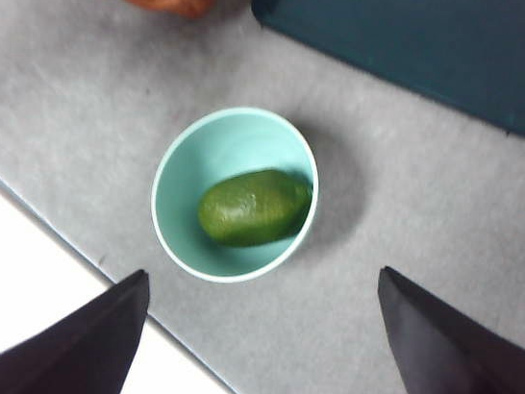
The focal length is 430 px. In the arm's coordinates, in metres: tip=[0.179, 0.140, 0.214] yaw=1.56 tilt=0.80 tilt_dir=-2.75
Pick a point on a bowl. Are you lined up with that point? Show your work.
Bowl: pixel (174, 181)
Where the gripper would land if lowered straight down: (367, 314)
Gap right in the picture: about -0.127 m
Gap up in the picture: about 0.093 m
Picture right, in the arm's axes = (cos(yaw), sin(yaw)) = (cos(1.56), sin(1.56)) = (0.011, 1.000)
Picture up, in the arm's axes = (-sin(yaw), cos(yaw)) = (-1.000, 0.011)
Move = gap right * picture right + gap up * picture up = -0.127 * (0.011, 1.000) + 0.093 * (-1.000, 0.011) = (-0.094, -0.126) m
New position = tip + move = (0.179, 0.140) + (-0.094, -0.126) = (0.085, 0.014) m
Distance to move = sqrt((-0.094)^2 + (-0.126)^2) = 0.157 m
Lined up (within 0.02 m)? 0.157 >= 0.02, so no
